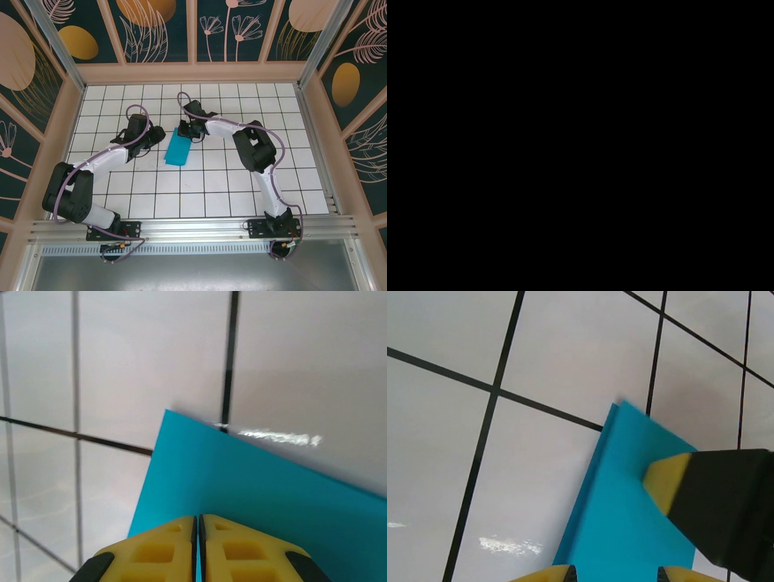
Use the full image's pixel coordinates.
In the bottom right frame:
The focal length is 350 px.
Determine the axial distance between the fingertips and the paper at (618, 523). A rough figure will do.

10 cm

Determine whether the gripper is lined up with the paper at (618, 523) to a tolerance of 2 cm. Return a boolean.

False

